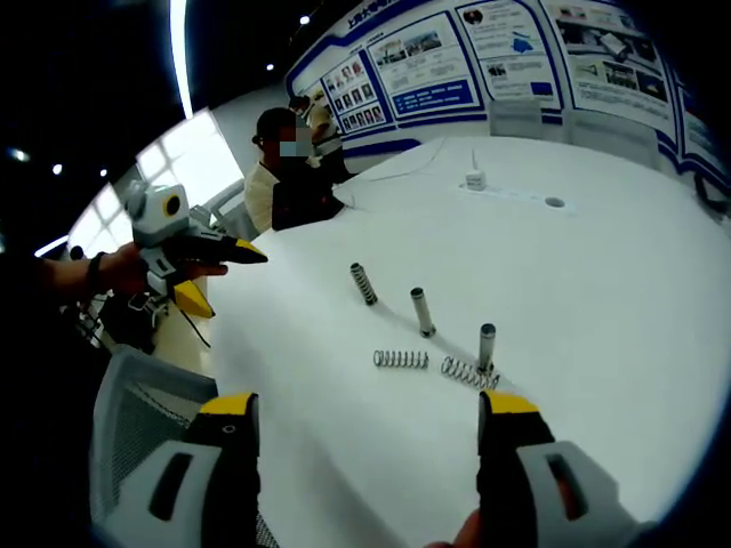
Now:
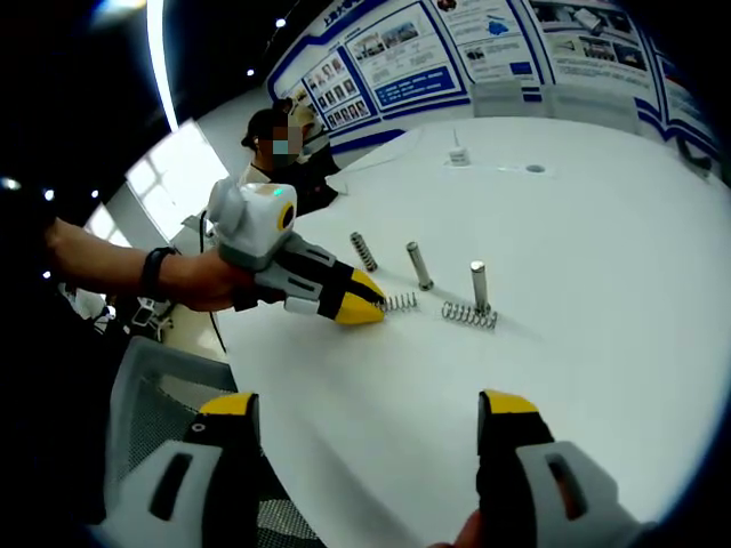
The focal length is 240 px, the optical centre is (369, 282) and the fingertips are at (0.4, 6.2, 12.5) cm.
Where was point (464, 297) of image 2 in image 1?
[466, 350]
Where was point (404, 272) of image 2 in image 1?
[405, 311]
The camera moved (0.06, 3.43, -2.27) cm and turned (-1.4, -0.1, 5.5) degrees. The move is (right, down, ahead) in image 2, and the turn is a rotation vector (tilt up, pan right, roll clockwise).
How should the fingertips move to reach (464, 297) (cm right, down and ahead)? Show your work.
Same point in image 1: (466, 350)
Lens distortion: too large to triangulate
Estimated depth ≈ 22.6 cm
Right of the camera ≈ 9.4 cm
Down from the camera ≈ 1.5 cm
Offset = (right, down, depth) - fingertips = (9.4, 1.5, 22.6) - (0.4, 6.2, 12.5) = (9.0, -4.7, 10.1) cm
Is that point where the fingertips would close? no
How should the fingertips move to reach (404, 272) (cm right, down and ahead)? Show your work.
Same point in image 1: (405, 311)
Lens distortion: small
Without the rotation = (405, 311) rotated by (1.4, 0.1, -5.5) degrees = (408, 301)
Parallax in y = 301 - 272 = 29 px
Pixels from centre = 301 - 282 = 19 px
Depth = (focal length × move down - pixels from centre × move ahead) / parallax = (240 × 3.43 - 19 × (-2.27)) / 29 = (823.2 - (-43.13)) / 29 = 866.33 / 29 = 29.9 cm
Right of the camera = (x - centre x) × depth / focal length = (404 - 369) × 29.9 / 240 = 4.4 cm
Down from the camera = (y - centre y) × depth / focal length = (272 - 282) × 29.9 / 240 = -1.2 cm
Offset = (right, down, depth) - fingertips = (4.4, -1.2, 29.9) - (0.4, 6.2, 12.5) = (4.0, -7.4, 17.4) cm
Is that point where the fingertips would close? no
